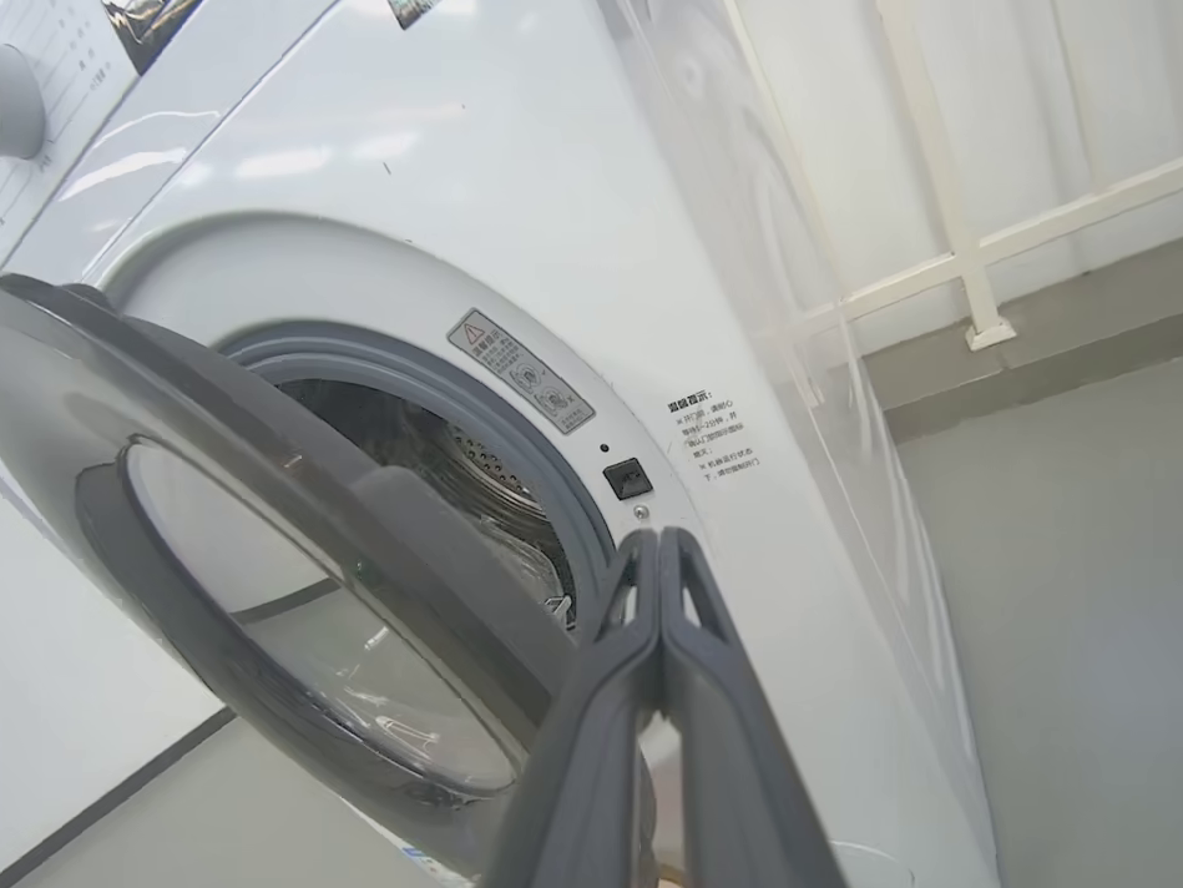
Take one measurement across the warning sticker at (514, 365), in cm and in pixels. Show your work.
True size ≈ 8.0 cm
Endpoints: (460, 321), (584, 422)
Apparent size = √((584 − 460)² + (422 − 321)²) = 160 px
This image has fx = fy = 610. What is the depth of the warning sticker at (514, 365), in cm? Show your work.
Depth = focal length × true size / apparent size = 610 × 8.0 / 160 = 30.5 cm
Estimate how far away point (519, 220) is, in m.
0.256
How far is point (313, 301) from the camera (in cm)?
31.9
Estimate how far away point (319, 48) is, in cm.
24.1
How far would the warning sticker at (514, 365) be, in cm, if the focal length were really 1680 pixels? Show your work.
Depth = focal length × true size / apparent size = 1680 × 8.0 / 160 = 84.0 cm
